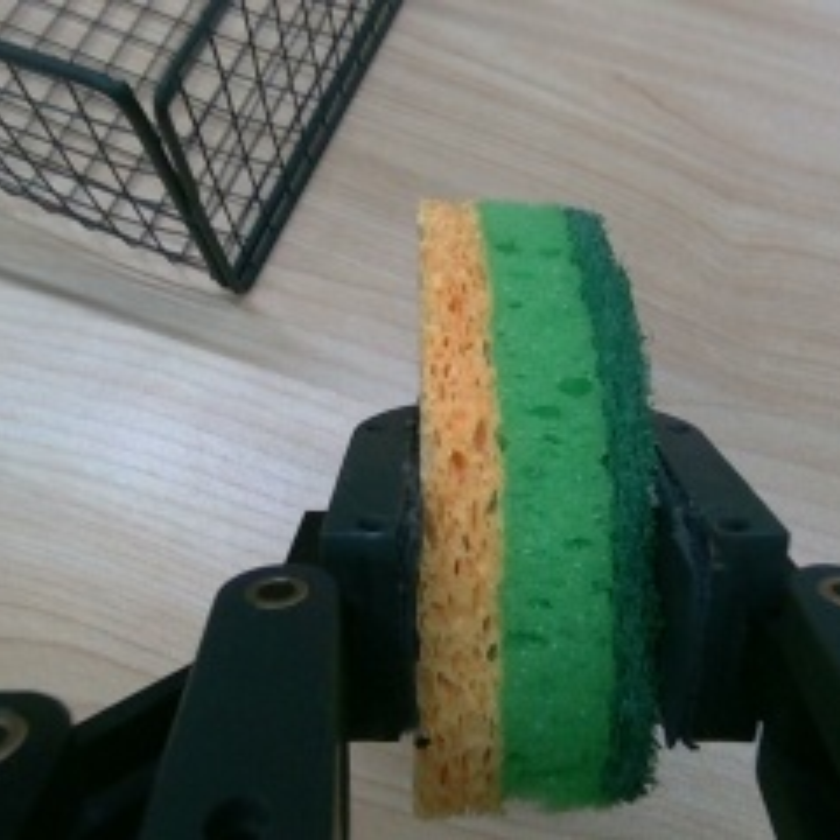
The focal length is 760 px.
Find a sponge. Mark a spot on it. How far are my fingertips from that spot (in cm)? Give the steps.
Where the fingertips would meet: pixel (517, 463), depth ~ 11.2 cm
Sponge: pixel (537, 610), depth ~ 7.9 cm
Ahead = object depth - fingertip depth = 7.9 - 11.2 = -3.3 cm
Right of the fingertips ~ -0.1 cm
Down from the fingertips ~ 1.3 cm
Distance = sqrt(ahead**2 + right**2 + down**2) = sqrt((-3.3)**2 + (-0.1)**2 + 1.3**2) = 3.5 cm
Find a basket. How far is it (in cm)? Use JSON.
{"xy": [141, 113], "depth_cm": 14.2}
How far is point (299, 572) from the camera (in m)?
0.074
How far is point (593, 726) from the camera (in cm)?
8.0
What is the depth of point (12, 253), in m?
0.215
